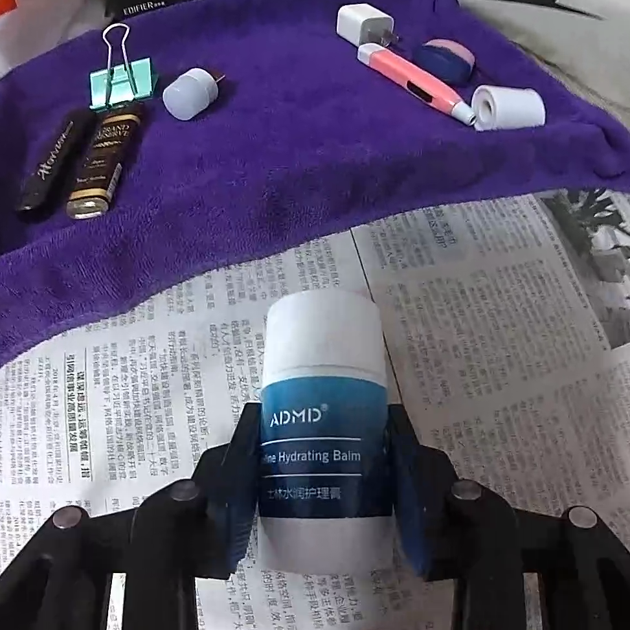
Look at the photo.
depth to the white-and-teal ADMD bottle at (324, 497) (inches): 3.3
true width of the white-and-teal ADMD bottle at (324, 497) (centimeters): 3.1
